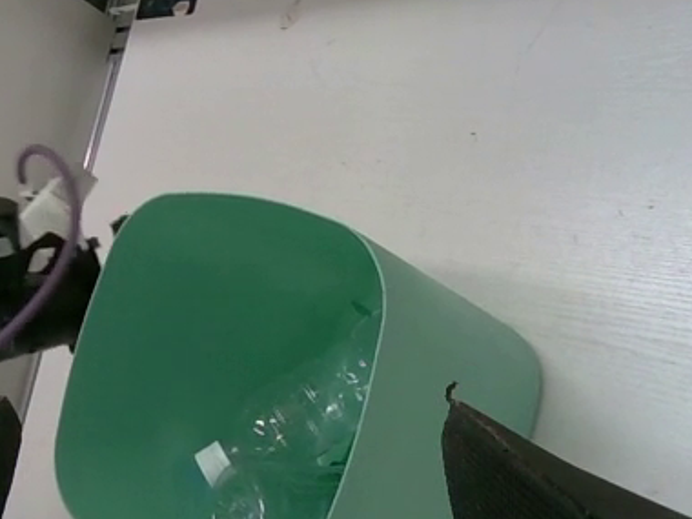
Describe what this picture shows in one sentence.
A green bin with clear plastic inside it sits on a pale surface, with dark gripper parts at the edge of the view and a purple cable at the left.
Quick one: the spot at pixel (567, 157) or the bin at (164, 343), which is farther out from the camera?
the spot at pixel (567, 157)
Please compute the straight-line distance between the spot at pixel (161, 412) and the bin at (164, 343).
1.9 inches
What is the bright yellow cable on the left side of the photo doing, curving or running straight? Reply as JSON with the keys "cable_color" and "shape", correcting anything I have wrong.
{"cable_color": "purple, not yellow", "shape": "curving"}
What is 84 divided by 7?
84 divided by 7 is 12.
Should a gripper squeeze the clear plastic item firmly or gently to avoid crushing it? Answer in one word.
Gently
